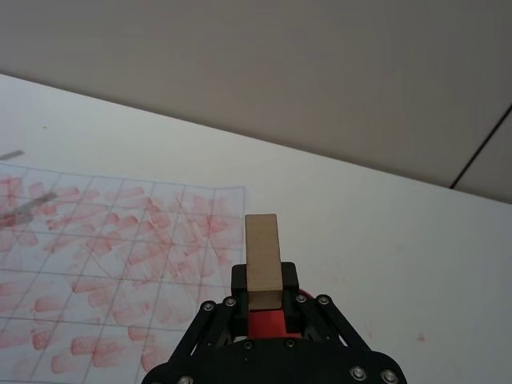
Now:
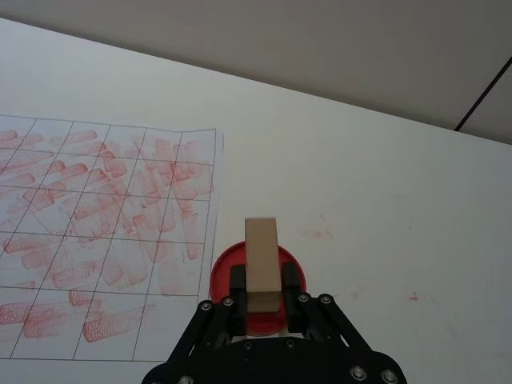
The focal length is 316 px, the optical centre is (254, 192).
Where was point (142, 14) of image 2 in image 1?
[180, 89]
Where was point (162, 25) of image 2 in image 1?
[196, 97]
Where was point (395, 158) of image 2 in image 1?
[399, 213]
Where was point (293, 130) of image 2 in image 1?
[309, 188]
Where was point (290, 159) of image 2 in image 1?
[308, 214]
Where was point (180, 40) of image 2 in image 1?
[211, 109]
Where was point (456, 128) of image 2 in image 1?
[451, 186]
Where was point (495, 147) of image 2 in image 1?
[486, 204]
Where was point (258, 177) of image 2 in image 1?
[281, 229]
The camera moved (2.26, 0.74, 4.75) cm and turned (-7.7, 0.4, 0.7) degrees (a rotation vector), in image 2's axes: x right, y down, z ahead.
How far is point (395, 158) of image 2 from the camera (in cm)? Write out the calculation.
Same point in image 1: (399, 213)
Lens distortion: small
Corrected for the turn = (399, 213) rotated by (7.7, -0.4, -0.7) degrees = (396, 169)
Parallax in y = 169 - 158 = 11 px
Pixels from centre = 169 - 192 = -23 px
Depth = (focal length × move down - pixels from centre × move ahead) / parallax = (316 × 0.74 - (-23) × 4.75) / 11 = (233.84 - (-109.25)) / 11 = 343.09 / 11 = 31.2 cm
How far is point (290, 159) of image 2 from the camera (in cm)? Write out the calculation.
Same point in image 1: (308, 214)
Lens distortion: small
Corrected for the turn = (308, 214) rotated by (7.7, -0.4, -0.7) degrees = (306, 171)
Parallax in x = 306 - 290 = 16 px
Pixels from centre = 306 - 254 = 52 px
Depth = (focal length × move right - pixels from centre × move ahead) / parallax = (316 × 2.26 - 52 × 4.75) / 16 = (714.16 - 247) / 16 = 467.16 / 16 = 29.2 cm
